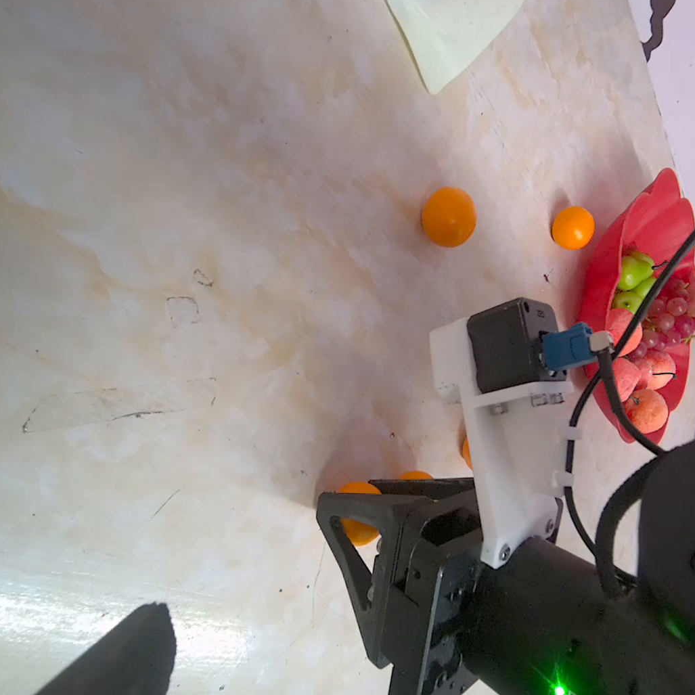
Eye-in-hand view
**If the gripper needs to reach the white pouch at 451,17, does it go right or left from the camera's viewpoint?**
right

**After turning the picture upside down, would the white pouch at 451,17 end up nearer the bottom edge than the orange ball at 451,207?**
yes

